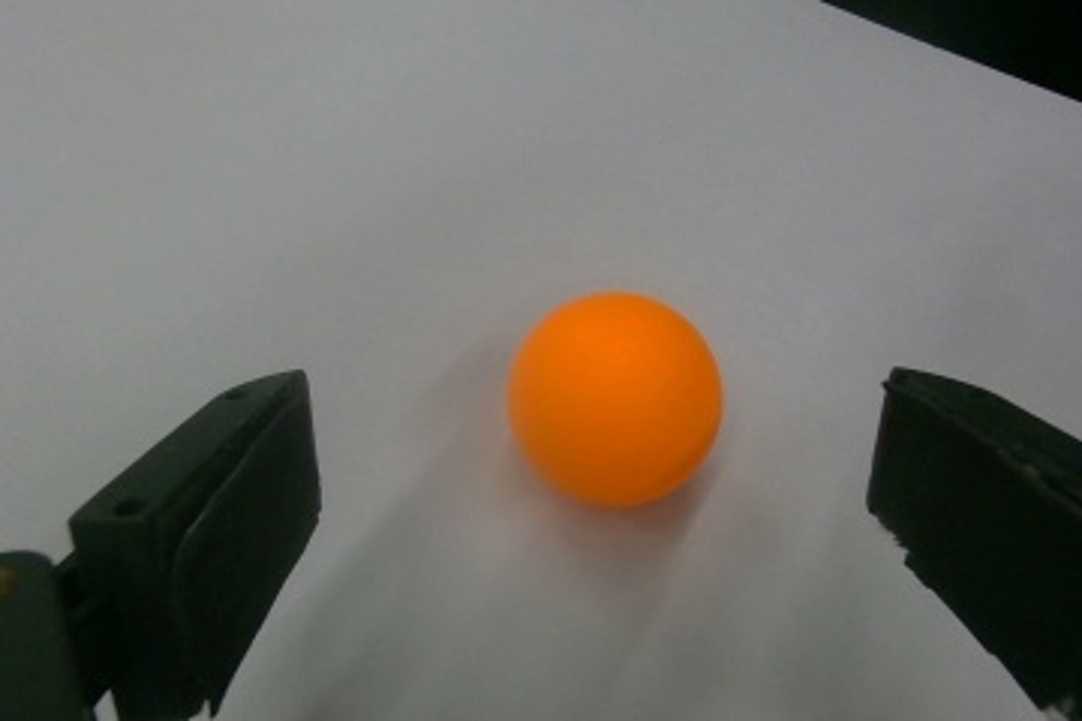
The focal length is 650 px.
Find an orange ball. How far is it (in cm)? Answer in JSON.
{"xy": [617, 398], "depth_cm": 10.7}
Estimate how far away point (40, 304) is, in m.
0.147
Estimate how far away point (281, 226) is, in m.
0.171
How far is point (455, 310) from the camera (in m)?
0.160
